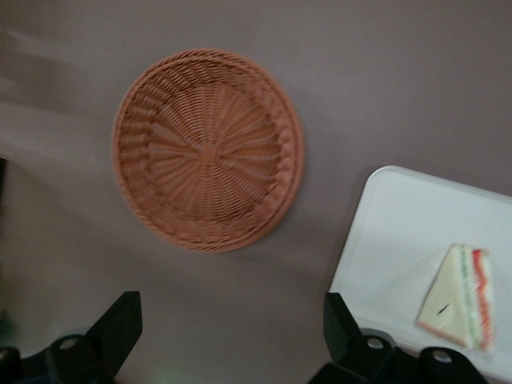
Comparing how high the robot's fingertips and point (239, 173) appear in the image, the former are lower.
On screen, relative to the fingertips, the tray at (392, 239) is higher.
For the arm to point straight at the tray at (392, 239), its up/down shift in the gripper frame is 7 cm down.
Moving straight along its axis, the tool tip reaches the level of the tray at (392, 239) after 31 cm.
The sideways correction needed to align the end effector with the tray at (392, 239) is 22 cm right.
